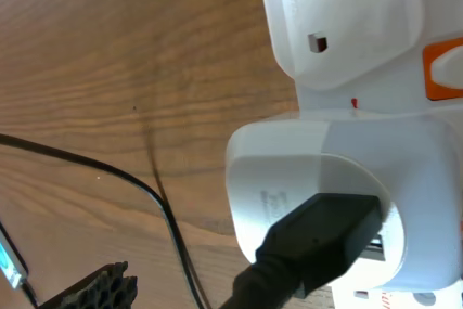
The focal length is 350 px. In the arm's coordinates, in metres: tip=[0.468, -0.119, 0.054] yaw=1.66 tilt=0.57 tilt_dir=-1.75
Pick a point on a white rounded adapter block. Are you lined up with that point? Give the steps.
White rounded adapter block: at (333, 152)
Spot straight below the gripper: (365, 197)
Offset right in the image ≈ 0.010 m (measured in the arm's xy plane; from this camera angle, the point appears left of the landing spot)
Offset up in the image ≈ 0.036 m
Image right, in the arm's axes = (cos(yaw), sin(yaw)) = (cos(1.66), sin(1.66)) = (-0.089, 0.996)
Image up, in the arm's axes = (-sin(yaw), cos(yaw)) = (-0.996, -0.089)
Move = offset right × image right + offset up × image up = 0.010 × (-0.089, 0.996) + 0.036 × (-0.996, -0.089) = (-0.037, 0.007) m
Goal = tip + move = (0.468, -0.119) + (-0.037, 0.007) = (0.431, -0.112) m
Distance to move = √((-0.037)² + 0.007²) = 0.038 m
Lined up (within 0.02 m)? 0.038 ≥ 0.02, so no
